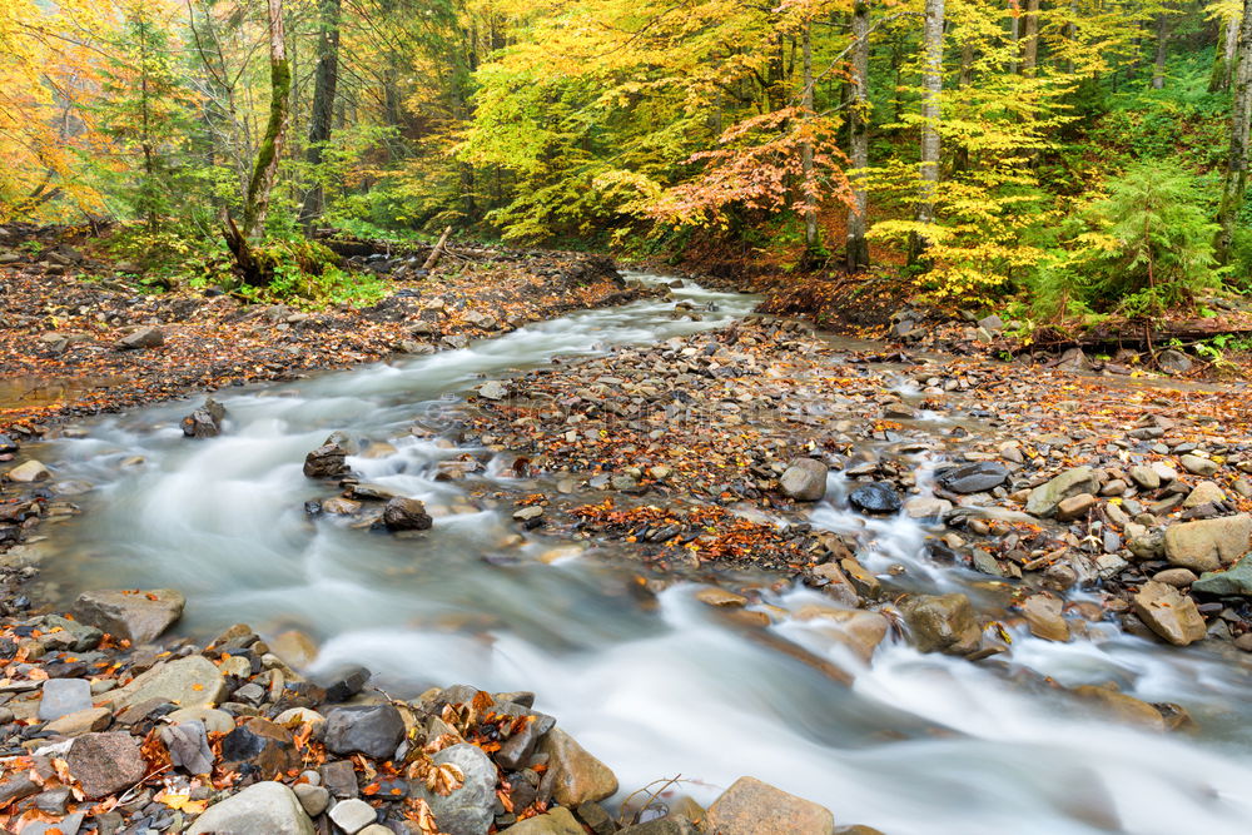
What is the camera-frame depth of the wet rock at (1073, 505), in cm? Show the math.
Opposite edges: (1055, 514), (1096, 500)
Actual size across the view ≈ 31.0 cm
Size in pixels = √((1096 - 1055)² + (514 - 500)²) = 43 px
Focal length ≈ 660 px
Depth = focal length × actual size / size in pixels = 660 × 31.0 / 43 = 475.8 cm
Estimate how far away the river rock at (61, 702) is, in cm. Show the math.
Opposite edges: (40, 701), (92, 701)
Actual size across the view ≈ 20.1 cm
Size in pixels = 92 - 40 = 52 px
Depth = focal length × actual size / size in pixels = 660 × 20.1 / 52 = 255.1 cm
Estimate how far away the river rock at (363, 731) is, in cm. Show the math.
Opposite edges: (323, 731), (405, 731)
Actual size across the view ≈ 30.8 cm
Size in pixels = 405 - 323 = 82 px
Depth = focal length × actual size / size in pixels = 660 × 30.8 / 82 = 247.9 cm
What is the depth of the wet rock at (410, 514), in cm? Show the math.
Opposite edges: (381, 516), (432, 517)
Actual size across the view ≈ 39.1 cm
Size in pixels = √((432 - 381)² + (517 - 516)²) = 51 px
Depth = focal length × actual size / size in pixels = 660 × 39.1 / 51 = 506.0 cm
